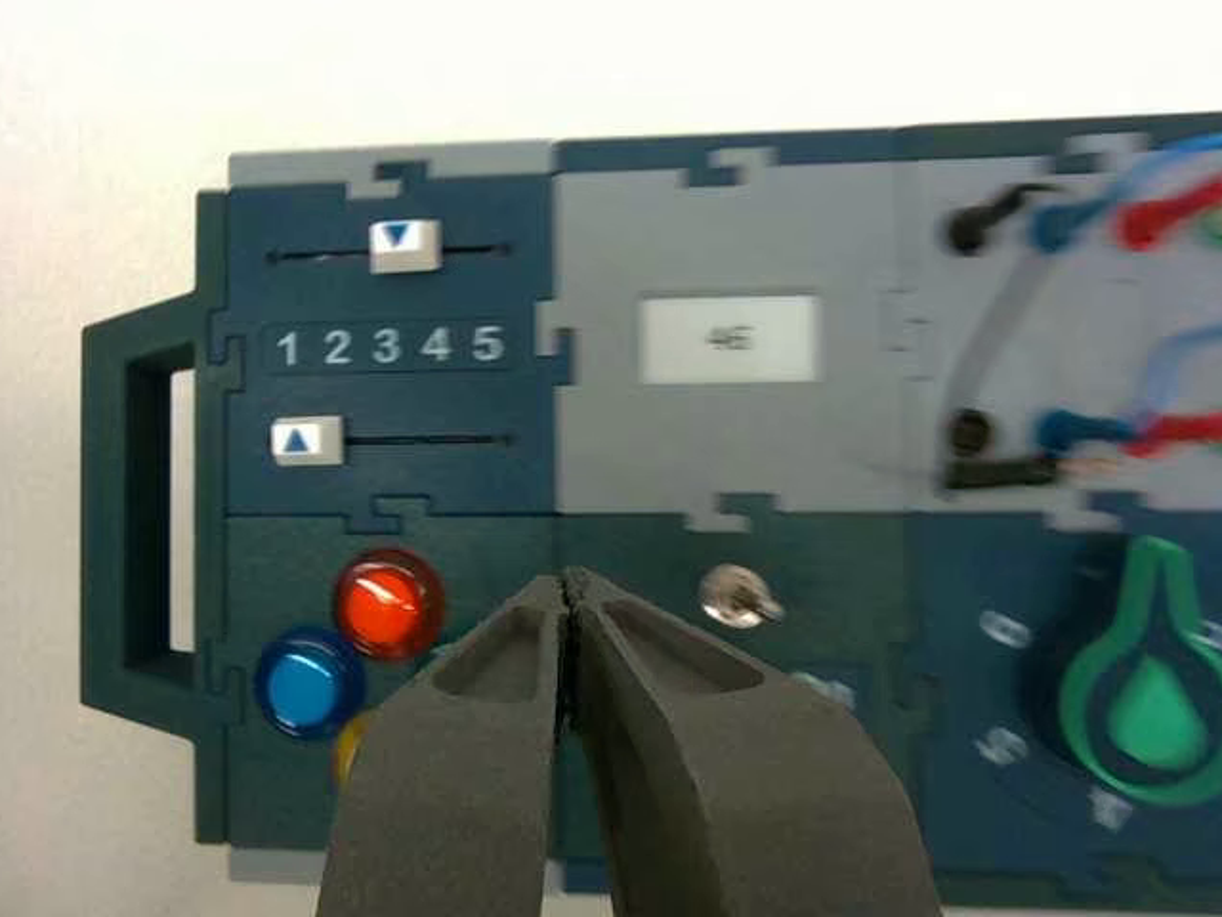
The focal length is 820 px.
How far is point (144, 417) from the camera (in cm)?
25.4
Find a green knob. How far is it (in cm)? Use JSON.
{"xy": [1158, 698], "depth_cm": 19.9}
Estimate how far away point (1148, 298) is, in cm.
22.2
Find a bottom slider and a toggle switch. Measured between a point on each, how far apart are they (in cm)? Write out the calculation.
Bottom slider: at (306, 440), depth ≈ 22.8 cm
Toggle switch: at (739, 598), depth ≈ 22.6 cm
Offset in the image plane ≈ 12.9 cm
Depth offset = 22.8 - 22.6 = 0.2 cm
Distance = √(offset in the image plane² + depth offset²) = √(12.9² + 0.2²) = 12.9 cm
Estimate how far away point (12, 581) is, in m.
0.342
